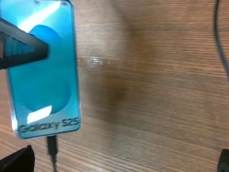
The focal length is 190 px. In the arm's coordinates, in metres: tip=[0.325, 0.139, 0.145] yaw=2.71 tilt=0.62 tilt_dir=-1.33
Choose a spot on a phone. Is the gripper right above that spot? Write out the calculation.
Phone: pixel (46, 70)
Spot straight below the gripper: (177, 121)
Gap right in the image: about -0.115 m
Gap up in the image: about 0.056 m
Image right, in the arm's axes = (cos(yaw), sin(yaw)) = (cos(2.71), sin(2.71)) = (-0.908, 0.418)
Image up, in the arm's axes = (-sin(yaw), cos(yaw)) = (-0.418, -0.908)
Move = gap right * image right + gap up * image up = -0.115 * (-0.908, 0.418) + 0.056 * (-0.418, -0.908) = (0.081, -0.099) m
Target = tip + move = (0.325, 0.139) + (0.081, -0.099) = (0.406, 0.040) m
Length of the move = sqrt(0.081^2 + (-0.099)^2) = 0.128 m
Lined up (within 0.02 m)? 0.128 >= 0.02, so no
